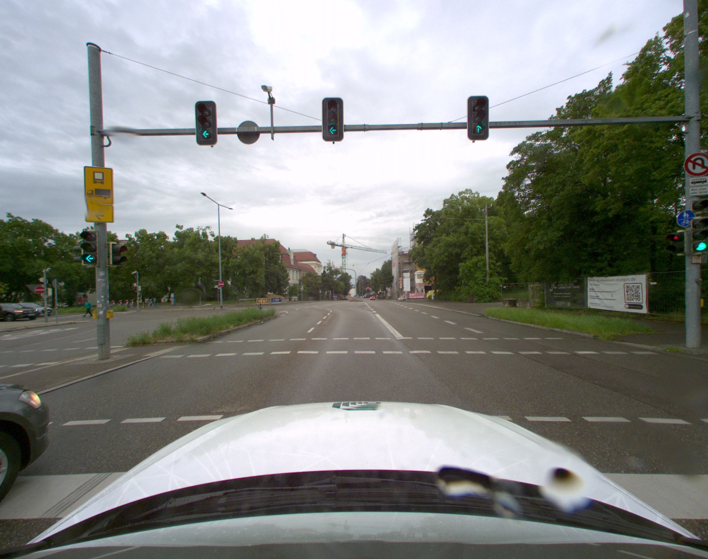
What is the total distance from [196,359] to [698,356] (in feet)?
37.8

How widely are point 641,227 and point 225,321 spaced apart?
24486mm

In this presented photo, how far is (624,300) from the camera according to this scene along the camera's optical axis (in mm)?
14539

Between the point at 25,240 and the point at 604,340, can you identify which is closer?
the point at 604,340

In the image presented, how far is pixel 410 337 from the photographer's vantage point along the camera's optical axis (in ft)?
31.3

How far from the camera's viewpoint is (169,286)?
57.1m

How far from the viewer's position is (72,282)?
165 feet

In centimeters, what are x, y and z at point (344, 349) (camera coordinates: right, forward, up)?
(-25, 770, -182)

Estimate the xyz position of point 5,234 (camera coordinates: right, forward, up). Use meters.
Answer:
(-47.15, 40.30, 5.96)

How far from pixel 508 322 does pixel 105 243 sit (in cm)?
7375

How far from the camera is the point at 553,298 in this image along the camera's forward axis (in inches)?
772

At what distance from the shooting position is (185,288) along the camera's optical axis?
4973 cm

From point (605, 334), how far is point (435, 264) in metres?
29.5

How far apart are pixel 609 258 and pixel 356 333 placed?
13.9 meters

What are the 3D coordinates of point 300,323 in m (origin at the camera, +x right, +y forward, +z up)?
(-2.71, 14.89, -2.18)

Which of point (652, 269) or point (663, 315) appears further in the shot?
point (652, 269)

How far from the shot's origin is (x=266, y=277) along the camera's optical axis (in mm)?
58609

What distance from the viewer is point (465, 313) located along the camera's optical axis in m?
19.9

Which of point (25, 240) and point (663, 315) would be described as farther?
point (25, 240)

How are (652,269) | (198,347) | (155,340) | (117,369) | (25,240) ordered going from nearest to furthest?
(117,369)
(198,347)
(155,340)
(652,269)
(25,240)

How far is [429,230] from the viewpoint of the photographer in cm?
4541

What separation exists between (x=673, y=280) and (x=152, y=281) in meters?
60.0

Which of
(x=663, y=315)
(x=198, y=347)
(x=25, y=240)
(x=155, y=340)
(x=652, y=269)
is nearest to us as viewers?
(x=198, y=347)
